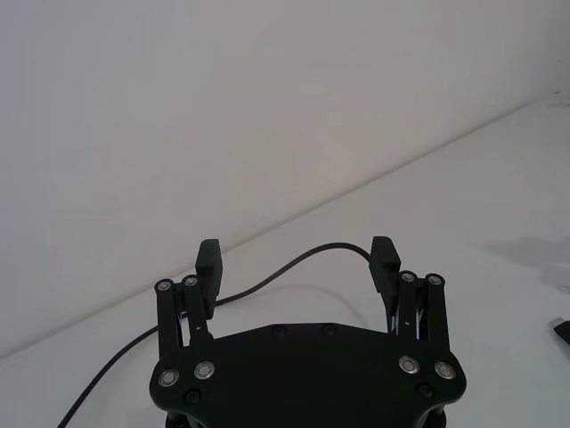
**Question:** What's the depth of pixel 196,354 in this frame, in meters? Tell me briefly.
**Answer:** 0.108 metres, roughly.

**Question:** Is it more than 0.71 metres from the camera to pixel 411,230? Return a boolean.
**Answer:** False

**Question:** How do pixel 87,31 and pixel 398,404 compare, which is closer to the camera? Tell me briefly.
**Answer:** Looks like pixel 398,404.

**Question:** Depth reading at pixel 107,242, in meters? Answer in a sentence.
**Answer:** It's about 0.383 metres away.

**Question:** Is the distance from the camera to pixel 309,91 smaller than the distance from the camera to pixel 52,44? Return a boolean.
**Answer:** False

